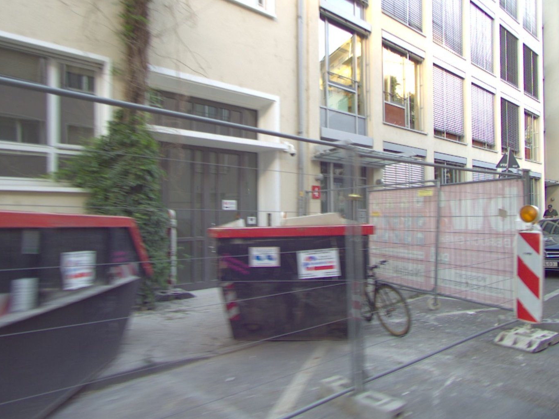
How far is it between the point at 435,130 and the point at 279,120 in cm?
839

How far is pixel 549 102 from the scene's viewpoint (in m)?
26.4

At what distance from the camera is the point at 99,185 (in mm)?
6204

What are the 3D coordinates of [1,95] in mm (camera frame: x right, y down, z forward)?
(-6872, -2701, 9674)

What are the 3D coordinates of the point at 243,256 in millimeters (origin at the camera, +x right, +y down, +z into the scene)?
(-398, 504, 4508)

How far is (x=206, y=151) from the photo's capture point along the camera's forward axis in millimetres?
8369

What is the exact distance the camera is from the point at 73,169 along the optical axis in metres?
6.31

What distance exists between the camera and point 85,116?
25.2ft

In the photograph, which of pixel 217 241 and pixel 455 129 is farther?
pixel 455 129

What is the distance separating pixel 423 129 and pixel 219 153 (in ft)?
26.8

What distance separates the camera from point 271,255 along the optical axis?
4504 mm

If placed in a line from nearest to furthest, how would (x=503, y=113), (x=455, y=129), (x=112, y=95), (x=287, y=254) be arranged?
(x=112, y=95), (x=287, y=254), (x=455, y=129), (x=503, y=113)

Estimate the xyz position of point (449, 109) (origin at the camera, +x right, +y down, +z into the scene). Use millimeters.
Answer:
(6131, -3490, 15106)

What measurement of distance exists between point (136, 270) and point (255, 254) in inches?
114

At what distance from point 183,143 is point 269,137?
2.09m

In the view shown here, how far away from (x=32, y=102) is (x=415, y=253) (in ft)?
31.4

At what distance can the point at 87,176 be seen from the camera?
612 centimetres

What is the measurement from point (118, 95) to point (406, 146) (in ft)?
39.0

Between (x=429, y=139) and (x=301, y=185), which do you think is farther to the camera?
(x=429, y=139)

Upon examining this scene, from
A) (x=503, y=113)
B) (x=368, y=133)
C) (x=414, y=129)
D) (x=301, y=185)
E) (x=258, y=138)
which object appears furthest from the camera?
(x=503, y=113)

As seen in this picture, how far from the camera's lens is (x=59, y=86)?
70.6 inches

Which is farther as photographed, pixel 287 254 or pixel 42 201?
pixel 42 201

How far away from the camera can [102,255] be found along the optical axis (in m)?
3.81
